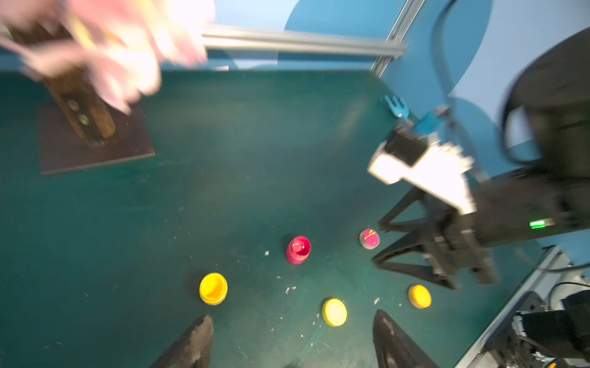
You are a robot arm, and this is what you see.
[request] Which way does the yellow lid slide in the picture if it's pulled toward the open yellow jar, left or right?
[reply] Left
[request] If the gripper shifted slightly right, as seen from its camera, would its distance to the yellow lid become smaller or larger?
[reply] Smaller
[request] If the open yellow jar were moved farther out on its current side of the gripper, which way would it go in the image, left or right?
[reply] Left
